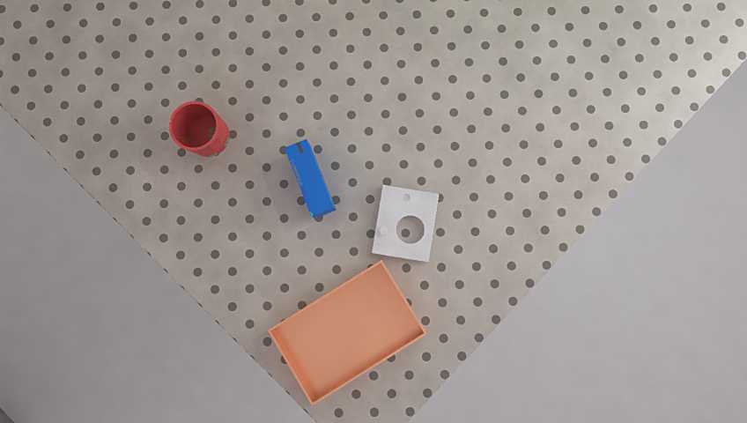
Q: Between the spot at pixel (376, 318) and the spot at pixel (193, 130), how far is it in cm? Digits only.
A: 41
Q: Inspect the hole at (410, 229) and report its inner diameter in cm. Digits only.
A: 4
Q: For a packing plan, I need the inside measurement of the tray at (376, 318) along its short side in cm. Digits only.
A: 12
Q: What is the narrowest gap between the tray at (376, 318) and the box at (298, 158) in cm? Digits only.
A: 10
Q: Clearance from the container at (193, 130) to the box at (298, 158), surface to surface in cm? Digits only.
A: 10
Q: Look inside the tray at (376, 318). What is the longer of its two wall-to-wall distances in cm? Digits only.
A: 19
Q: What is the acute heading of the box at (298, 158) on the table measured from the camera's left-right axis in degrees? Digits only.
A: 68
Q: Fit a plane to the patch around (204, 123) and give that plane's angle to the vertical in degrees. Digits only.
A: 90
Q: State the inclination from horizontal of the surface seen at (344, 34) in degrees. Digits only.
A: 0
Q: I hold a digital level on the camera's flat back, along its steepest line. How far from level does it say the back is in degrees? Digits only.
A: 5
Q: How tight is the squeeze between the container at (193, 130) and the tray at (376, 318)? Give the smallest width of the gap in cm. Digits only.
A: 28
